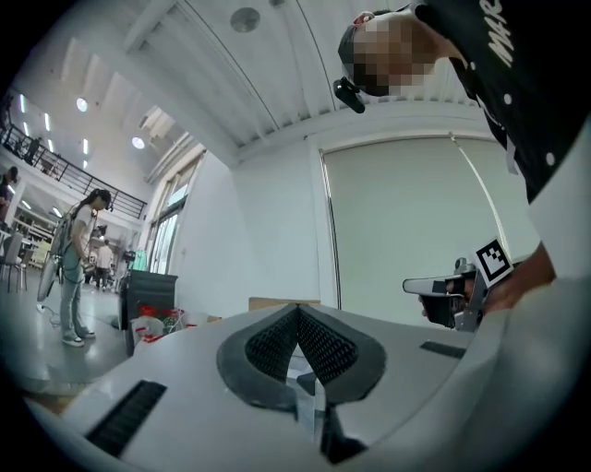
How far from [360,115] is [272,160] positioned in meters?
1.086

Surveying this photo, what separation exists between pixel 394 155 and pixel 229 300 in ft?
7.182

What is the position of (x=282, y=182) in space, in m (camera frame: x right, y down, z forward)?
(-0.140, -0.519, 1.343)

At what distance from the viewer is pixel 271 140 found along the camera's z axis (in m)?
1.483

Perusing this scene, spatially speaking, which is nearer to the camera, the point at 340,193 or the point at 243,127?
the point at 340,193

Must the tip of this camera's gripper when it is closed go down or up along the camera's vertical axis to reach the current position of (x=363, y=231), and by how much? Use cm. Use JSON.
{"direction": "up", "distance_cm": 6.8}

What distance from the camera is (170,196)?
3.592 m

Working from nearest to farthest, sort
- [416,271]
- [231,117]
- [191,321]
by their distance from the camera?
[416,271] → [191,321] → [231,117]

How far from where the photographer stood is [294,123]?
1.405m

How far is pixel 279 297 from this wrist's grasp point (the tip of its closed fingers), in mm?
1032

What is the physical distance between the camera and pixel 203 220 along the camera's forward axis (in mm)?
1724

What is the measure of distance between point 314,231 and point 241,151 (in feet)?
5.071

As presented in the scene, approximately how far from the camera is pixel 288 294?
1.011 meters

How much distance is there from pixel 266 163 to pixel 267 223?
782mm

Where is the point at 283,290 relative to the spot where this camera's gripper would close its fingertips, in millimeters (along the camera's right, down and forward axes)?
(-110, 393, 926)

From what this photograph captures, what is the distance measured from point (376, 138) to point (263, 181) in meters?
1.318

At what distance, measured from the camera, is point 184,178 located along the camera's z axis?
3.409m

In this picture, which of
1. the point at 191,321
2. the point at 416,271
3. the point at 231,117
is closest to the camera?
the point at 416,271

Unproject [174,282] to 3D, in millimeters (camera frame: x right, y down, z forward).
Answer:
(-1301, 524, 1163)

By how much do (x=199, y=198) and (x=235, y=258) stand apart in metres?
1.418

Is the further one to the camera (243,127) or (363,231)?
(243,127)

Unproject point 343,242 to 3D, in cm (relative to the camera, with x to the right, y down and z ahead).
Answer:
(39.2, 7.7, 112.8)

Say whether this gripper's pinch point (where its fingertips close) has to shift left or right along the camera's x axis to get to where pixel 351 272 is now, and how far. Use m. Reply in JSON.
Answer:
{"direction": "right", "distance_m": 0.427}

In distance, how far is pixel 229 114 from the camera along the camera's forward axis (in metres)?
1.250

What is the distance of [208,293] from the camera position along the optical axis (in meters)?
1.340

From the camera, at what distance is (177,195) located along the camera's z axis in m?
3.210

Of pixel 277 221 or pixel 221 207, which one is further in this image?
pixel 221 207
